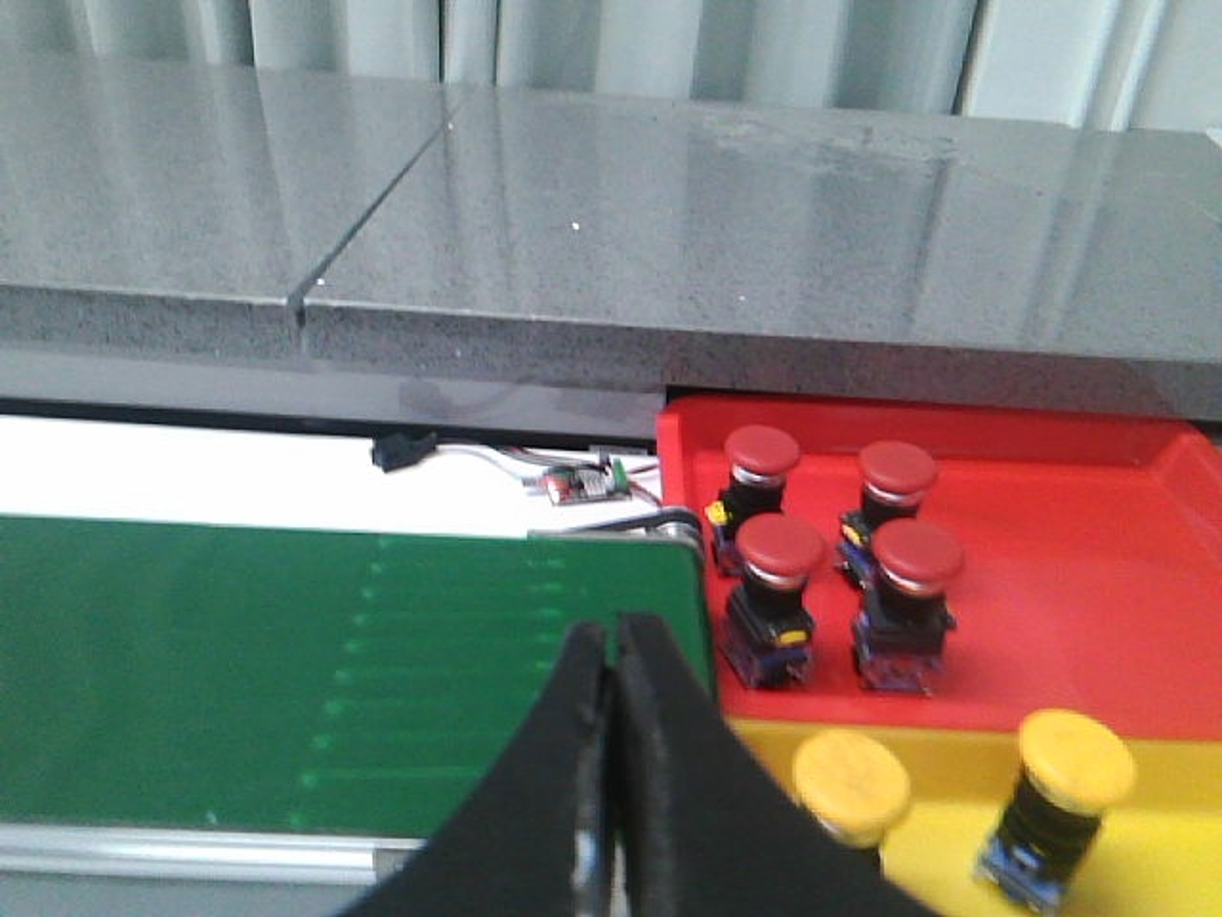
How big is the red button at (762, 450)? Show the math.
Actual span ≈ 3.6 cm
Endpoints: (726, 450), (799, 450)
Span in pixels = 799 - 726 = 73 px
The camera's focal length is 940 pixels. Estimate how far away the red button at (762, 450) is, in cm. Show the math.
Depth = focal length * actual span / span in pixels = 940 * 3.6 / 73 = 46.4 cm
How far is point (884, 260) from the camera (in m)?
0.66
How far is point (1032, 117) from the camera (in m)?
1.09
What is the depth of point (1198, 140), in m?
1.02
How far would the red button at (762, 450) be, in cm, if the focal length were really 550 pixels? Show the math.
Depth = focal length * actual span / span in pixels = 550 * 3.6 / 73 = 27.1 cm
